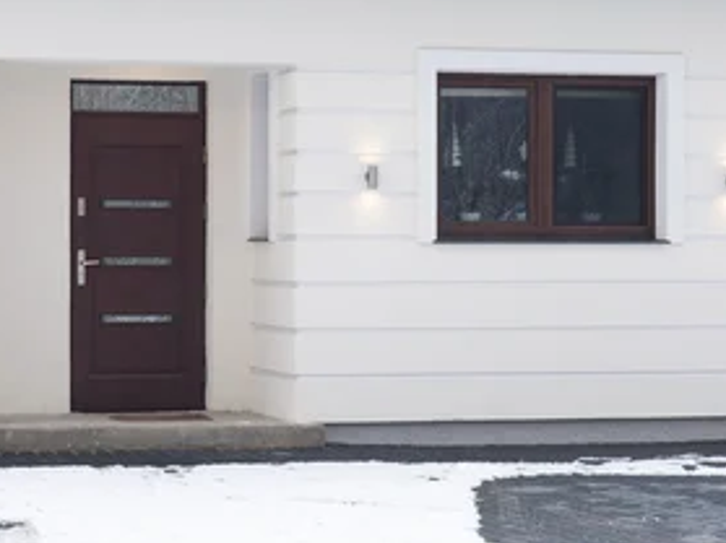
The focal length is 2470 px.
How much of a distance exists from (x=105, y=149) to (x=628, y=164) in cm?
365

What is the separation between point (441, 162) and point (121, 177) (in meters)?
2.37

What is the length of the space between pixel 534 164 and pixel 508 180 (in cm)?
20

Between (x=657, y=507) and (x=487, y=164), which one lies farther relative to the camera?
(x=487, y=164)

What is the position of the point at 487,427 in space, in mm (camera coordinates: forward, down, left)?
(16461, 1038, -830)

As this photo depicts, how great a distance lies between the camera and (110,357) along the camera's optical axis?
1736 cm

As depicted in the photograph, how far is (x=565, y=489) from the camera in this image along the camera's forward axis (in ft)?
45.3

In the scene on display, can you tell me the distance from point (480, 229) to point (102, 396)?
9.69ft

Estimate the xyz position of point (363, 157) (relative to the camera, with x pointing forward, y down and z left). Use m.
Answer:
(16.23, -0.75, 0.00)

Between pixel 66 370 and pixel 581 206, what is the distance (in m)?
3.76

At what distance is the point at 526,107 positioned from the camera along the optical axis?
16.7 m

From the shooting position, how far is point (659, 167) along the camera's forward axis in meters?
16.8

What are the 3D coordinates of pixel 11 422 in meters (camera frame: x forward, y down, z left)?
(16.39, 1.00, 2.34)

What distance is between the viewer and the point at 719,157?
55.3ft

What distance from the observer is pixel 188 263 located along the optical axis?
1749 cm

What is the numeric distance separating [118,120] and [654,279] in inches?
154

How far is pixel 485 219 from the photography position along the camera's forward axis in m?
16.6

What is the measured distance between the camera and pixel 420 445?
53.5 ft

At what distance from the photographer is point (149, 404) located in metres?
17.4
